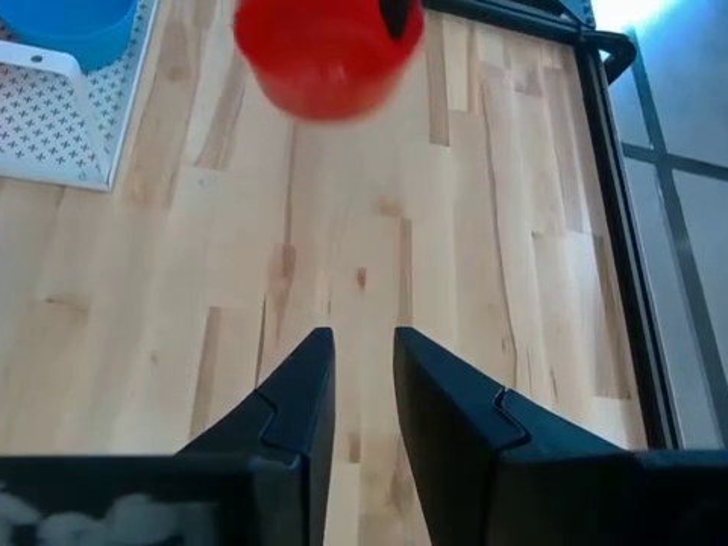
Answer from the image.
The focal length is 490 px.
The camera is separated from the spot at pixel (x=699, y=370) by 169.6 centimetres.
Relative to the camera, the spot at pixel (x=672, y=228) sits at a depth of 191.7 centimetres.
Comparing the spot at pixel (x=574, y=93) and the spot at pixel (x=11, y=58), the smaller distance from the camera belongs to the spot at pixel (x=11, y=58).
